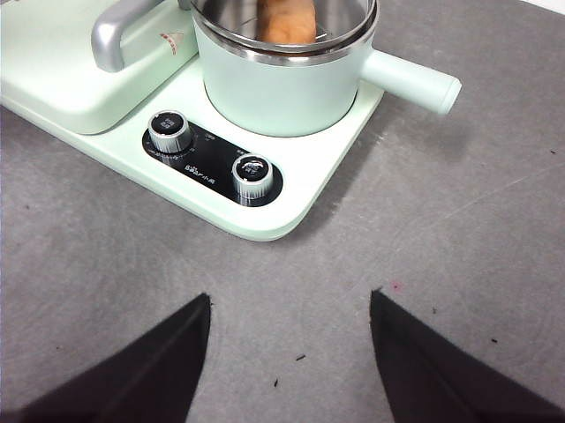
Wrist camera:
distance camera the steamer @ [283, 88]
about 317 mm
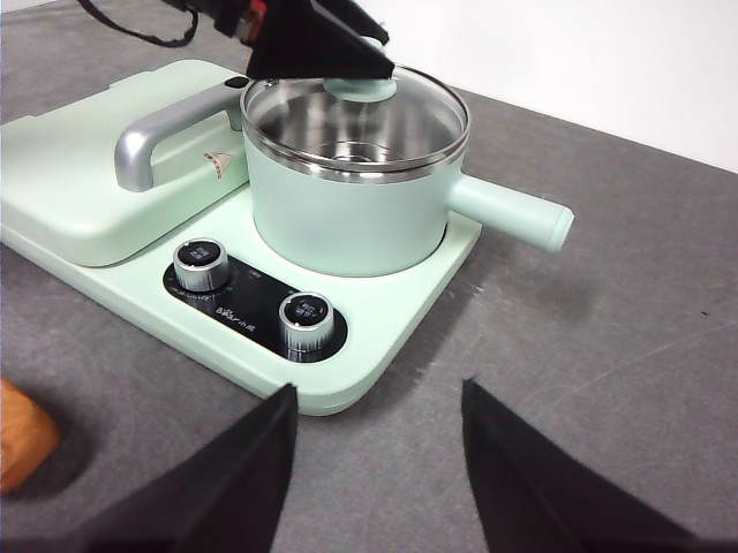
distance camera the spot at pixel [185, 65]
about 522 mm
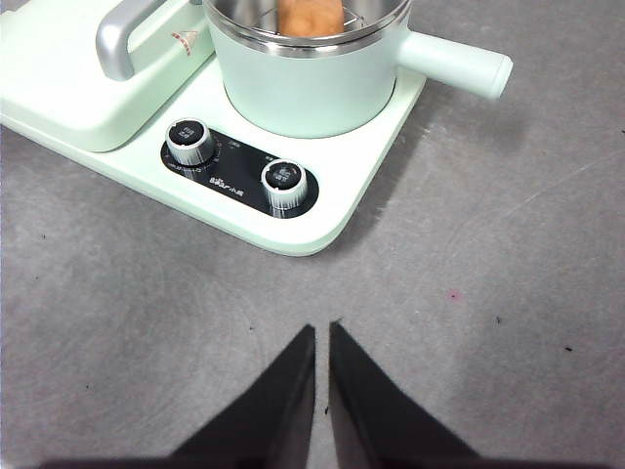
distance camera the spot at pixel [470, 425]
about 306 mm
